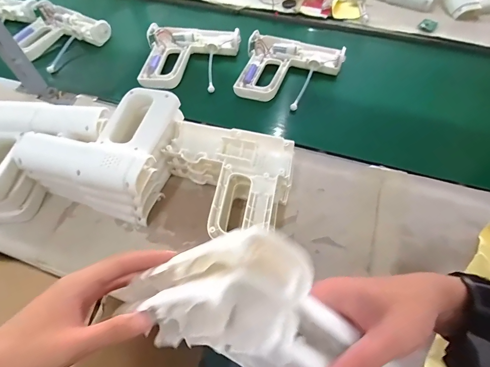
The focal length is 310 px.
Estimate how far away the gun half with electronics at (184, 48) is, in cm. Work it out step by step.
Endpoints: (146, 35), (240, 42)
Real size: about 21.9 cm
Apparent size = sqrt((240 - 146)^2 + (42 - 35)^2) = 94 px
Depth = focal length * real size / apparent size = 310 * 21.9 / 94 = 72.2 cm
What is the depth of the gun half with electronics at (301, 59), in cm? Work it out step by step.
Endpoints: (248, 41), (345, 59)
Real size: about 21.6 cm
Apparent size = sqrt((345 - 248)^2 + (59 - 41)^2) = 99 px
Depth = focal length * real size / apparent size = 310 * 21.6 / 99 = 67.6 cm
